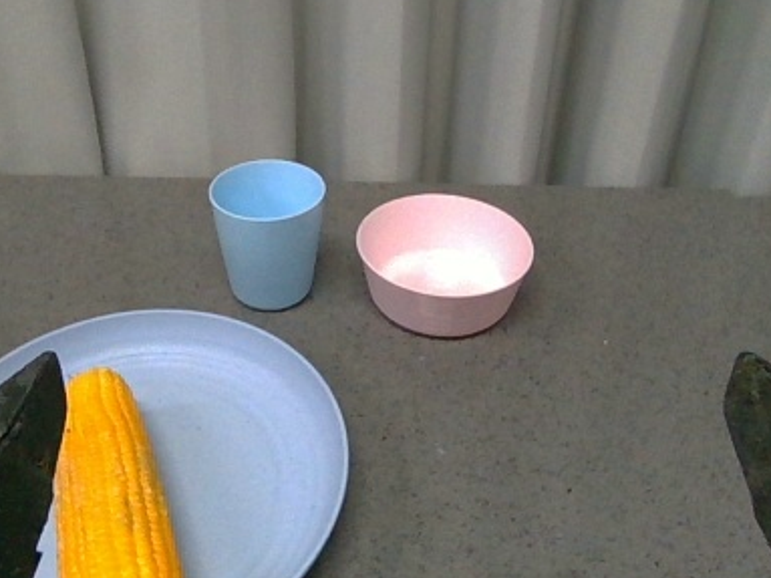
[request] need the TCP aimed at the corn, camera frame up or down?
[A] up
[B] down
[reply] [B]
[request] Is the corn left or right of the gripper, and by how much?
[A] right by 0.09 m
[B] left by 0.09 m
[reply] [B]
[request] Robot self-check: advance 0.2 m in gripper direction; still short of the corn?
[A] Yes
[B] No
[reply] [B]
